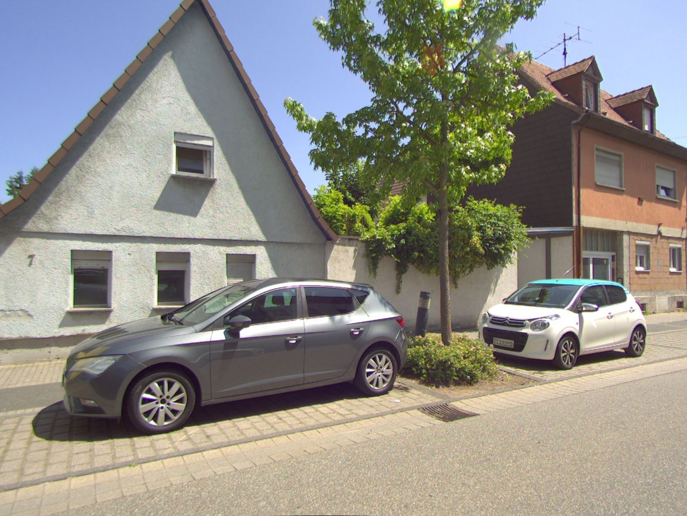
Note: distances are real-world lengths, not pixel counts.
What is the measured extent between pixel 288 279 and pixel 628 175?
15.7 metres

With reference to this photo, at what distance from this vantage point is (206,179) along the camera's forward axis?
8.45m

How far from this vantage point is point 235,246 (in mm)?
8835

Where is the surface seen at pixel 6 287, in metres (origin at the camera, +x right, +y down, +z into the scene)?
(-5.51, 0.46, 6.69)

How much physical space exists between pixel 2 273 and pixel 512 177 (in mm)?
16395

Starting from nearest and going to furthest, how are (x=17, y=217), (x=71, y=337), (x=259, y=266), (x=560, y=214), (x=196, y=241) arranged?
(x=17, y=217), (x=71, y=337), (x=196, y=241), (x=259, y=266), (x=560, y=214)

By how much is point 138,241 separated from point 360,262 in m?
4.99

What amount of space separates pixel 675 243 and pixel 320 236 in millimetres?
18865

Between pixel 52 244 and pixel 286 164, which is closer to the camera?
pixel 52 244

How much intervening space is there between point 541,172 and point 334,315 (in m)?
13.7

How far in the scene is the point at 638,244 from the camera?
1847 centimetres

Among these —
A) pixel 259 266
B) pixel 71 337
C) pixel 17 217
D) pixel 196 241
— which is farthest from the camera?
pixel 259 266

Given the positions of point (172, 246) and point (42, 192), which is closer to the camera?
point (42, 192)

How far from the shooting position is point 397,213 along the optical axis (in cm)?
1145

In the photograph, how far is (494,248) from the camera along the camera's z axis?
12.1 meters

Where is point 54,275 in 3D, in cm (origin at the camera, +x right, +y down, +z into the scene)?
(-496, 29, 706)

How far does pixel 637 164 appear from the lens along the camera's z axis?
1826cm

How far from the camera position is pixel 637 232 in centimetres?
1813

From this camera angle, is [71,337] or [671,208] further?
[671,208]

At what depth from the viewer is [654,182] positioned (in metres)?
19.4

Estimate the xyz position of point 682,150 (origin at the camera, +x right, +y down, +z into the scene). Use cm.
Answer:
(1545, -470, 1997)

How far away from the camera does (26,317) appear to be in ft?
22.4

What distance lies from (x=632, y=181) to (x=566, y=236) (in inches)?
206
